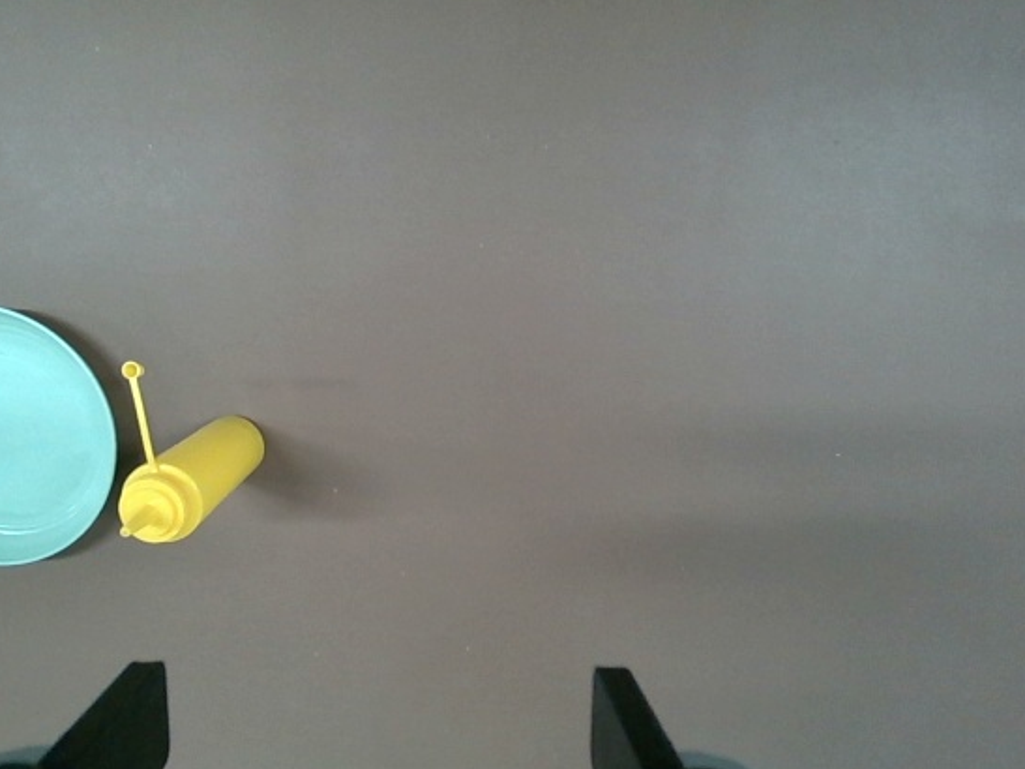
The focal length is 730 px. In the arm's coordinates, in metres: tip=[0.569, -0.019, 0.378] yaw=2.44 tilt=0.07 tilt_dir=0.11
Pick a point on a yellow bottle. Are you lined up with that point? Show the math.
Yellow bottle: pixel (180, 484)
Going straight down, the gripper lands at: (439, 412)
Offset right in the image: about -0.143 m
Offset up in the image: about -0.019 m
Image right, in the arm's axes = (cos(yaw), sin(yaw)) = (cos(2.44), sin(2.44)) = (-0.764, 0.645)
Image up, in the arm's axes = (-sin(yaw), cos(yaw)) = (-0.645, -0.764)
Move = offset right * image right + offset up * image up = -0.143 * (-0.764, 0.645) + (-0.019) * (-0.645, -0.764) = (0.122, -0.078) m
Target = tip + move = (0.569, -0.019) + (0.122, -0.078) = (0.691, -0.097) m
Length of the move = sqrt(0.122^2 + (-0.078)^2) = 0.145 m
Lined up (within 0.02 m)? 0.145 >= 0.02, so no
